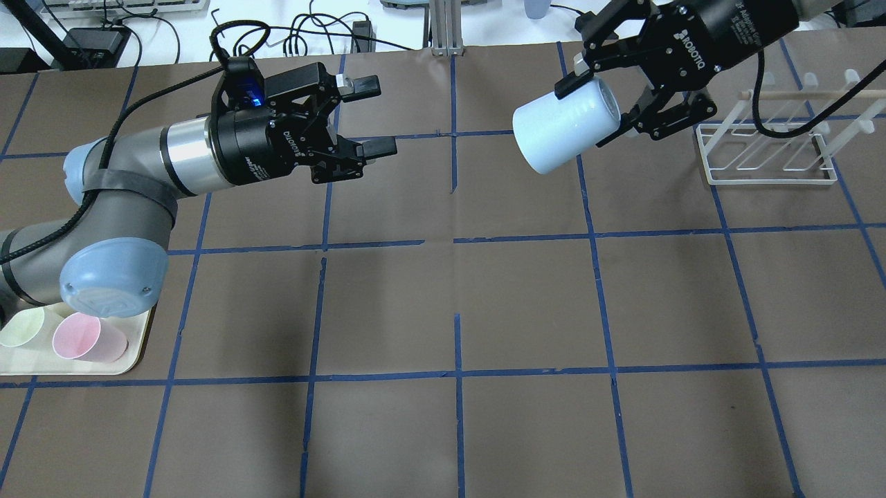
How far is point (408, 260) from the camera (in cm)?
87.1
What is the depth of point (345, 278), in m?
0.865
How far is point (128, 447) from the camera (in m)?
0.768
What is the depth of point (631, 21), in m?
0.390
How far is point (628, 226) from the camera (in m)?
0.874
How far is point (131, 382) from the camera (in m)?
0.806
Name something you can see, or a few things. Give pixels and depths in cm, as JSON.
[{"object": "aluminium frame post", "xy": [446, 15], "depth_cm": 97.1}, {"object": "coiled black cables", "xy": [355, 26], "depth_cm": 121.3}, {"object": "blue cup on desk", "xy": [534, 9], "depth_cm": 117.7}]
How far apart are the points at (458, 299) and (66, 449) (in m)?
0.672
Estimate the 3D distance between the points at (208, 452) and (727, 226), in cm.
95.5
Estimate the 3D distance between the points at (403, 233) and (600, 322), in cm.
38.0
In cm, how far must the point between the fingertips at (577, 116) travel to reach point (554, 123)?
3.9
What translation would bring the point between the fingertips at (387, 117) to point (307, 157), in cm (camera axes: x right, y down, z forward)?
-8.4, 4.2, 0.1
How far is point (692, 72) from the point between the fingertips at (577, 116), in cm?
10.3
